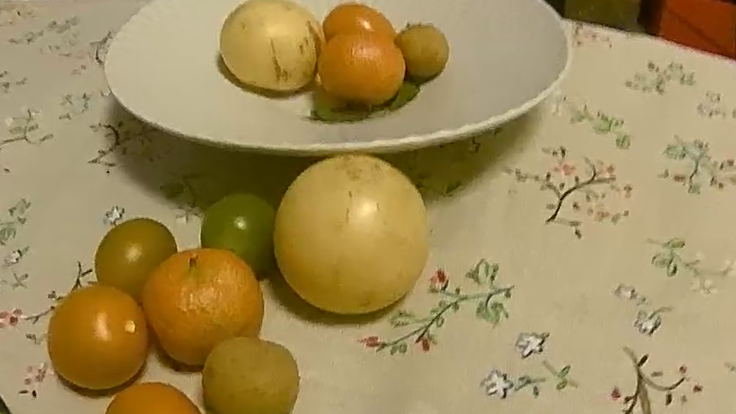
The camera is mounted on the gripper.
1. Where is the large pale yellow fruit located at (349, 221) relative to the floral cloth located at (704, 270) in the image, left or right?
left
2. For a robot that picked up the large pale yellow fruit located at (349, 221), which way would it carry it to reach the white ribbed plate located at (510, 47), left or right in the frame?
right
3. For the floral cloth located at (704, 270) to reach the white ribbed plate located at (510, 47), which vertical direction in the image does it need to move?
up
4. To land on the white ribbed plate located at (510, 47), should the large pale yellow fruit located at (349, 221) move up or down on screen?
up
